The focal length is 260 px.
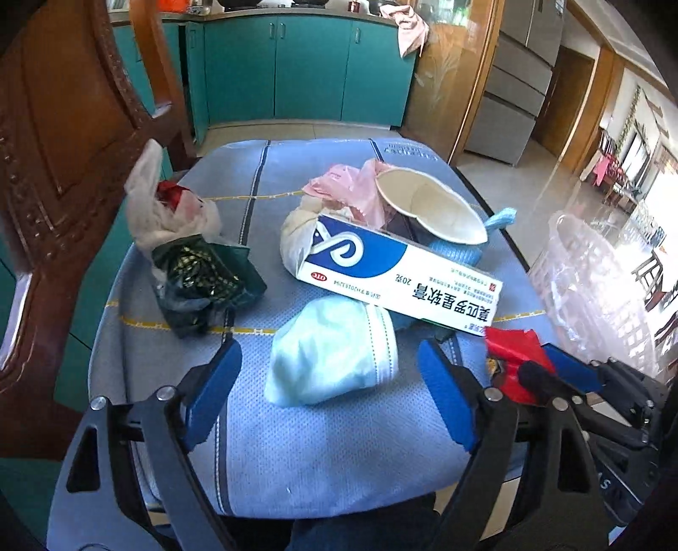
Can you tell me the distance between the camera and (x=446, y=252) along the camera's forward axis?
19.5 cm

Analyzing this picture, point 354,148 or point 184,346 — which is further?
point 354,148

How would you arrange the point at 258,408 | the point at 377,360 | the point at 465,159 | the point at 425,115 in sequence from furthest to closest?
the point at 465,159 > the point at 425,115 > the point at 258,408 > the point at 377,360

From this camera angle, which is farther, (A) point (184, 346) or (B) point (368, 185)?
(B) point (368, 185)

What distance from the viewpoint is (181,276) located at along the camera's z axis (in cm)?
14.3

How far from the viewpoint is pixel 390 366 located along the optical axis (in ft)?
0.397

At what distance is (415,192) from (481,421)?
0.525ft

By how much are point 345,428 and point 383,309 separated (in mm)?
78

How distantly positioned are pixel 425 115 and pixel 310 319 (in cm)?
155.6

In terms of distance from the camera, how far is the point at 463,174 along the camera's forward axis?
1.321m

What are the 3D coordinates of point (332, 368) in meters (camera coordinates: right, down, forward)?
(0.002, 0.047, 0.123)

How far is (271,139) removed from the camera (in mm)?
1290

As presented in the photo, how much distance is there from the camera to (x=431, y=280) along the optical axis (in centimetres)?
14.7

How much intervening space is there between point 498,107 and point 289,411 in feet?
6.602

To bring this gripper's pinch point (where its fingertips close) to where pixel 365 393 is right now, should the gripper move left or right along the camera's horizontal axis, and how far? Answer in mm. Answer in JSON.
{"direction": "right", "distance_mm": 24}

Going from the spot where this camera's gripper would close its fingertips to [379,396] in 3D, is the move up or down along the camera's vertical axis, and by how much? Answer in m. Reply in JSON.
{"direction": "down", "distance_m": 0.045}

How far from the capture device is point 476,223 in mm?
166

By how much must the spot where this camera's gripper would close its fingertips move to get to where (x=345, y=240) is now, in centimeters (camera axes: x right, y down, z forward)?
(1.0, -5.3, 1.5)

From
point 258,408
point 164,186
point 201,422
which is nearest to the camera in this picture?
point 201,422

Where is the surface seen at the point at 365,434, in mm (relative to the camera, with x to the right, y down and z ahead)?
(22, 99, 137)

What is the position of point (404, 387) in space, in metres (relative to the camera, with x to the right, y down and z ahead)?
(0.051, 0.076, 0.157)

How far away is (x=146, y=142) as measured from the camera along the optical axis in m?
0.193

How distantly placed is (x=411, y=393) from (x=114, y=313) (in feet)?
0.721

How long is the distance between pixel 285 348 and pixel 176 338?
99 millimetres

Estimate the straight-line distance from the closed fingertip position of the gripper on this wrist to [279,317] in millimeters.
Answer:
65

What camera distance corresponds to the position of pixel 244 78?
1147mm

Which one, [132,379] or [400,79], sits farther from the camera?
[400,79]
